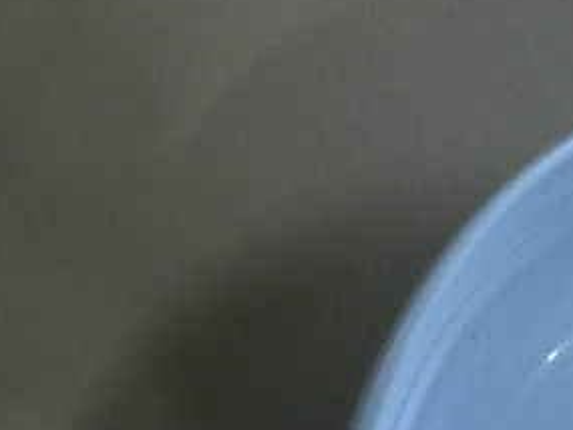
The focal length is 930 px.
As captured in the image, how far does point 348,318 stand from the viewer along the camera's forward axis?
21.3cm

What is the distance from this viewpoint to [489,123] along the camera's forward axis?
224 millimetres

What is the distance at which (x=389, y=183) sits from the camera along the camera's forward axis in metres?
0.214

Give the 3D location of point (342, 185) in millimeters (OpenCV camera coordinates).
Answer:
(13, -7, 210)

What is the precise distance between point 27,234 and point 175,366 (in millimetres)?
42

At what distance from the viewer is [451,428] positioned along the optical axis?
0.189 m

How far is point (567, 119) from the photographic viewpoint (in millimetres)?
233

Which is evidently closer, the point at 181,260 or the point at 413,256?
the point at 181,260

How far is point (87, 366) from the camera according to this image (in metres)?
0.191

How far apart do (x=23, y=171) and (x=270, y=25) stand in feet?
0.202

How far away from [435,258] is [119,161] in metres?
0.078

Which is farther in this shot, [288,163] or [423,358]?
[288,163]

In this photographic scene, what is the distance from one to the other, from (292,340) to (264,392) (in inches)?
0.50

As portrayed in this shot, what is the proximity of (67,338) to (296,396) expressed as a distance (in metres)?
0.053

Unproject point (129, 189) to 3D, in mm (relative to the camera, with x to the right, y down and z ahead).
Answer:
(-32, -5, 192)

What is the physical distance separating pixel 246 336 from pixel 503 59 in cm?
9.1

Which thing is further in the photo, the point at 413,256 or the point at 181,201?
the point at 413,256

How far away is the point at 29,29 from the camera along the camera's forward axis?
0.597ft

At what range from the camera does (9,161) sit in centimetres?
18.2

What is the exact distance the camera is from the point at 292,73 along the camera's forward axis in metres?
0.204

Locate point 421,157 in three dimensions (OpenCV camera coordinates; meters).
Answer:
(0.031, -0.013, 0.217)
